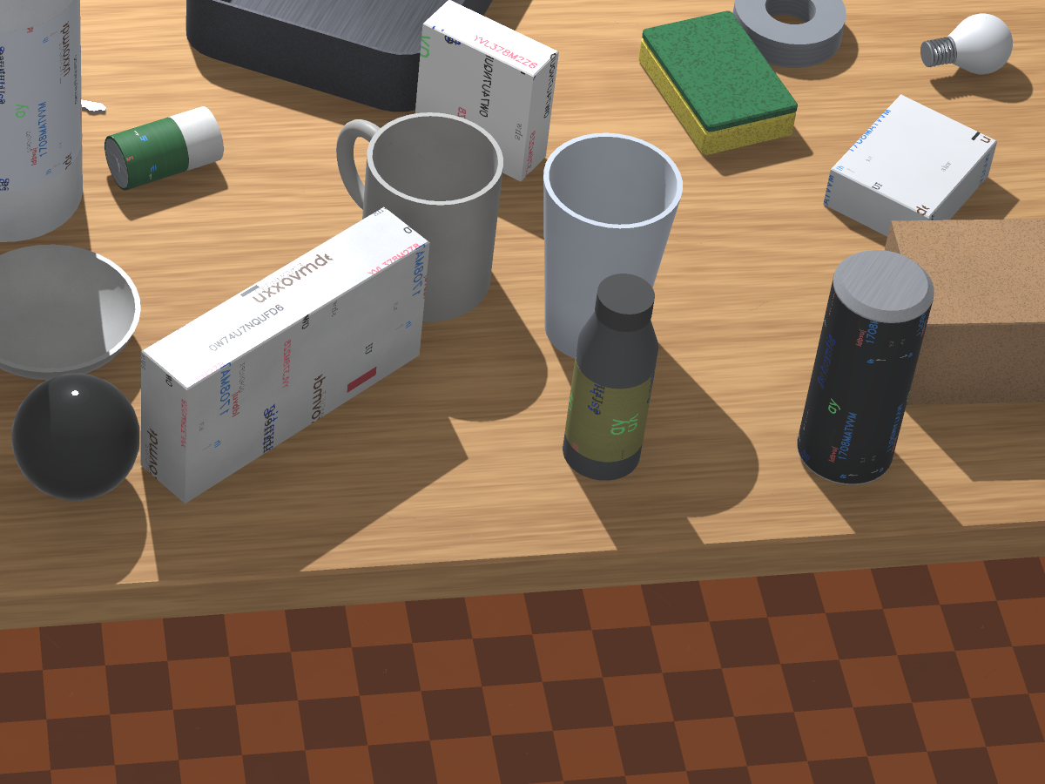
Q1. The box at pixel 282,354 is how far from the camera, in m? Tell me briefly.
A1. It's 1.68 m away.

Q2. Estimate depth: the spot at pixel 269,336. [m] Tell me briefly.
A2. Somewhere near 1.66 m.

Q3. The bottle at pixel 612,381 is how far from the camera, in m? Tell me briefly.
A3. Roughly 1.68 m.

Q4. What's the camera's distance to the cup at pixel 590,247, in m? Tell me briefly.
A4. Roughly 1.72 m.

Q5. Tell me the distance between the camera and the mug at pixel 434,173. [m] Tell me briefly.
A5. Roughly 1.82 m from the viewpoint.

